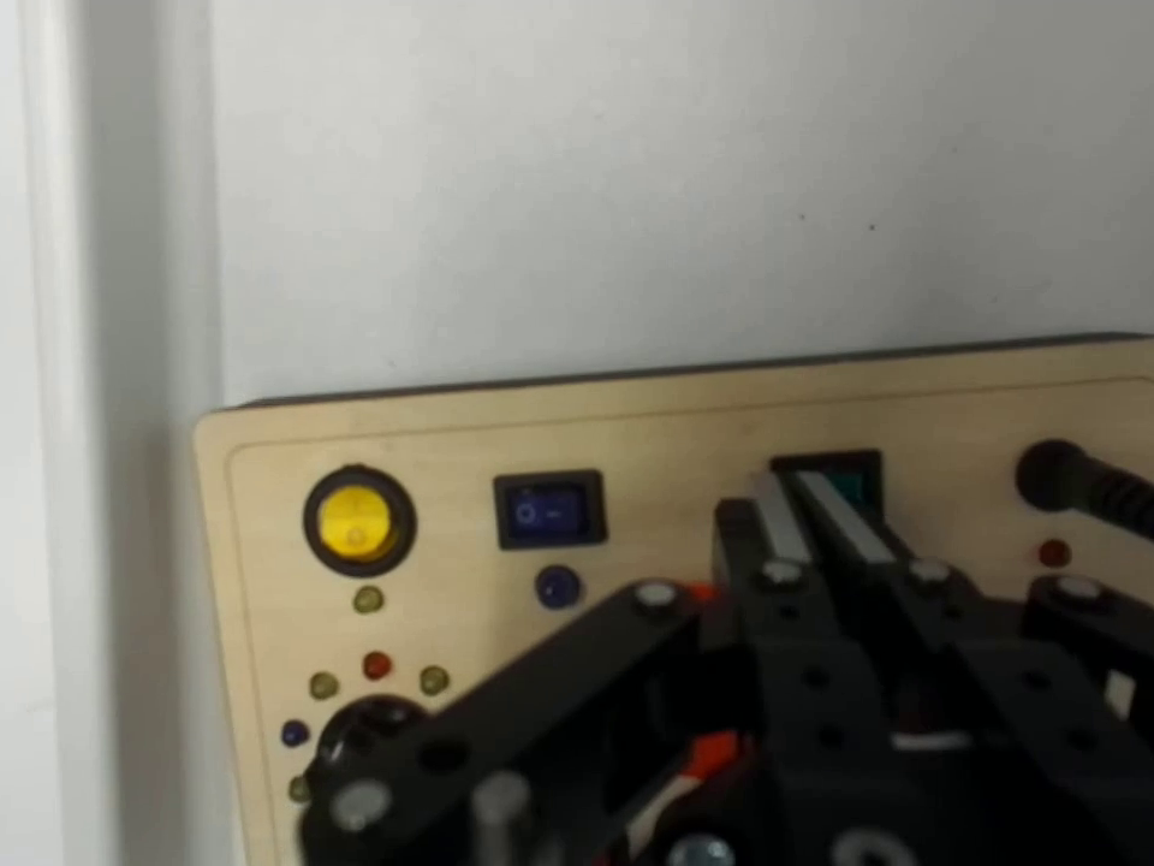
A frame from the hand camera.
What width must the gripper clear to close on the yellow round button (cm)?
1.5cm
